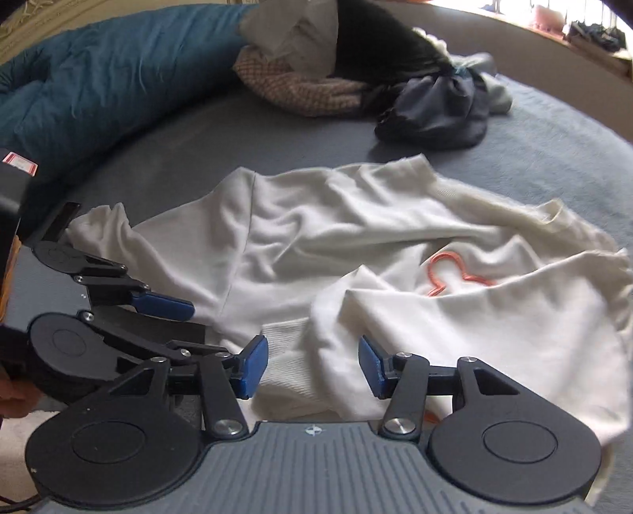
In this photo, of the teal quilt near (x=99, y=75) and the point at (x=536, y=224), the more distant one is the teal quilt near (x=99, y=75).
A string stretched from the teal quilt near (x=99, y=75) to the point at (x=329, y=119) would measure 19.7 in.
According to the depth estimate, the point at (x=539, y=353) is 7.9 in from the camera.
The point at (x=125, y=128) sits 18.3 in from the camera.
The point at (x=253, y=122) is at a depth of 18.6 in.
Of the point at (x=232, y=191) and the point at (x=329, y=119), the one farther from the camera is the point at (x=329, y=119).
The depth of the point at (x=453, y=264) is 10.3 in.
